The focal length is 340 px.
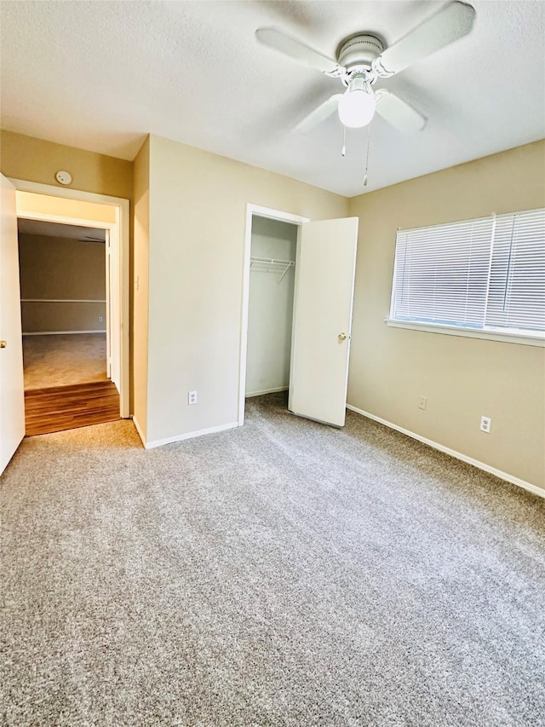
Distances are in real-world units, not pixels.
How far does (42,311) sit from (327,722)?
32.4ft

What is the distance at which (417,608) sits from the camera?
61.1 inches

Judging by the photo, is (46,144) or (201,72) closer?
(201,72)

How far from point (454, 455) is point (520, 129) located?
2.54 metres

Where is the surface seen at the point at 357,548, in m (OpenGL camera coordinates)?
(0.48, -1.05, -1.91)

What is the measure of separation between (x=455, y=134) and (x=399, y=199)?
3.52 feet

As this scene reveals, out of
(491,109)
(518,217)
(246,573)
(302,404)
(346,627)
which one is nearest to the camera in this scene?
(346,627)

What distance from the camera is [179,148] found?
8.92 feet

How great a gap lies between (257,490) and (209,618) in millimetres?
987

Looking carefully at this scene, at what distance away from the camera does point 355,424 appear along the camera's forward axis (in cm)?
368

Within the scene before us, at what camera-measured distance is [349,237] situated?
129 inches

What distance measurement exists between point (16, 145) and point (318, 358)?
317 centimetres

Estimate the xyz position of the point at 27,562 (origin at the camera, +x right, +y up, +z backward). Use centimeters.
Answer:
(-123, -100, -169)

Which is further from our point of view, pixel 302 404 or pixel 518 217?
pixel 302 404

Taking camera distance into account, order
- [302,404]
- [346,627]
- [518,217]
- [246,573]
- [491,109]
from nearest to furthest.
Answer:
[346,627]
[246,573]
[491,109]
[518,217]
[302,404]

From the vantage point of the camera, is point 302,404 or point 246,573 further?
point 302,404

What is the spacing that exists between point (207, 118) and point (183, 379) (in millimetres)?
1994

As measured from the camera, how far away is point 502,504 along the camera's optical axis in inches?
94.1

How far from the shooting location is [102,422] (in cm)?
345

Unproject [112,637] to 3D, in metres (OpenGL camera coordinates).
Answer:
(-0.64, -1.09, -1.35)

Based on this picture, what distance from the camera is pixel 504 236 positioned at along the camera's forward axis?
105 inches

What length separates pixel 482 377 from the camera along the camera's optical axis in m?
2.84

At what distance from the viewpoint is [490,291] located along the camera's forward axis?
2.78 metres
